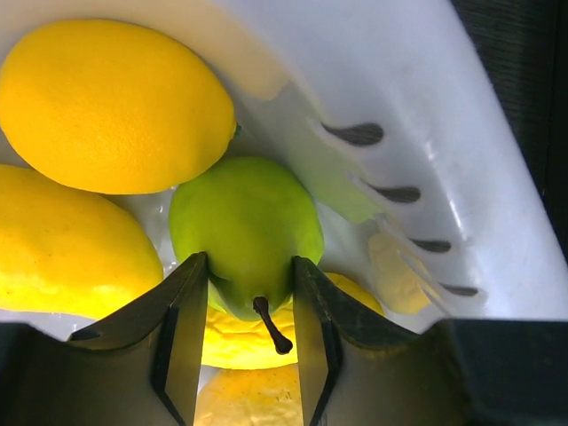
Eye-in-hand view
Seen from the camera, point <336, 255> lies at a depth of 21.6 cm.
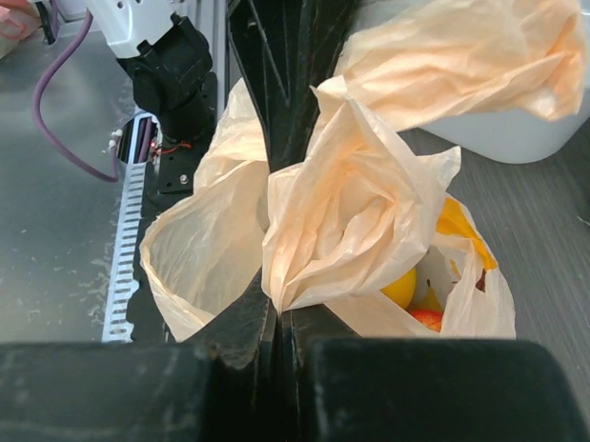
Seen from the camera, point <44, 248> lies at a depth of 47.6 cm.
